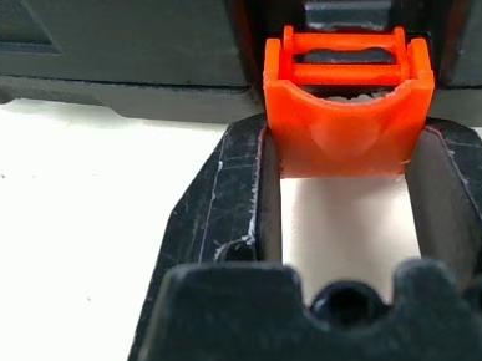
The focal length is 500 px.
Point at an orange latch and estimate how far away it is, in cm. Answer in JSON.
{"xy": [348, 106], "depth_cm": 8.7}
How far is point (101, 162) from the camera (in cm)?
12.4
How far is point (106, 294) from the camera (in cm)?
11.0
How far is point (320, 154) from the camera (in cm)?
10.6
